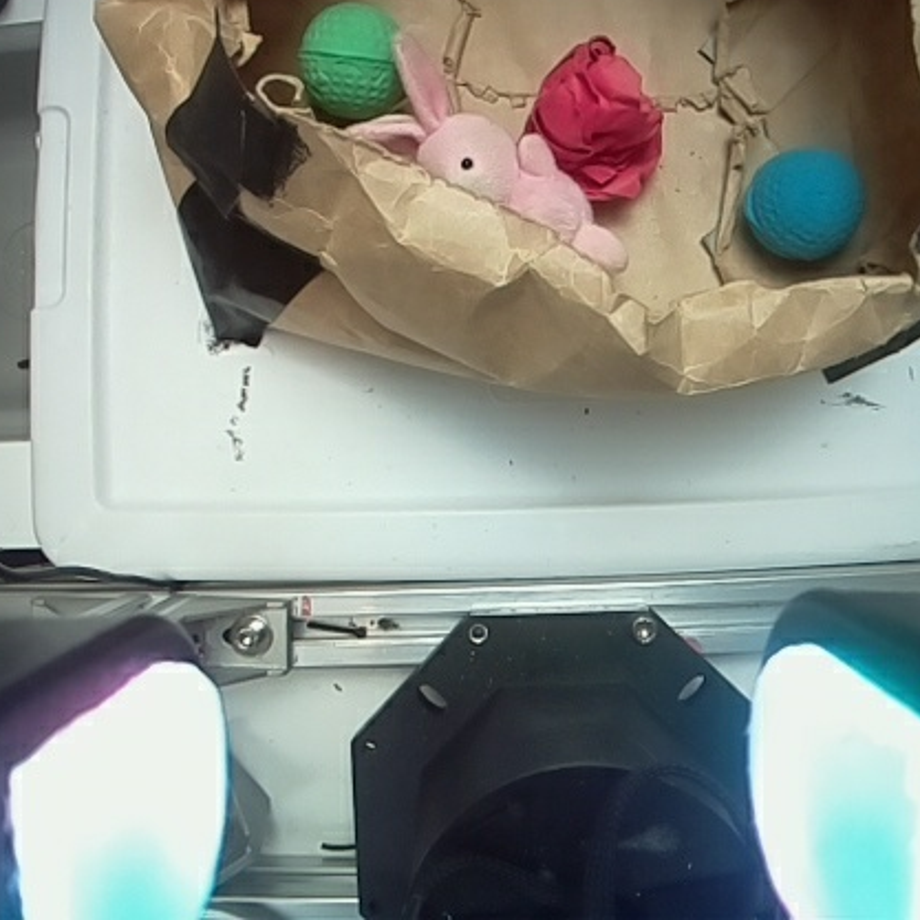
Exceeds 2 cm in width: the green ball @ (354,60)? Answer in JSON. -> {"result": true}
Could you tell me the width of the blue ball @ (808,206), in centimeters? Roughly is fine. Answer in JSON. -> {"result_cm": 4}
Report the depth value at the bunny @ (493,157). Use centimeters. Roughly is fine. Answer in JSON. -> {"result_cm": 25}
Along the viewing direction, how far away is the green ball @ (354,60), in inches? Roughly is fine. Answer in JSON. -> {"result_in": 10}
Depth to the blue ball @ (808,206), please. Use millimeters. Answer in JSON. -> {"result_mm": 255}
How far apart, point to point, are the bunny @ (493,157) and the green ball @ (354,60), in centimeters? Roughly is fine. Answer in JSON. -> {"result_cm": 6}
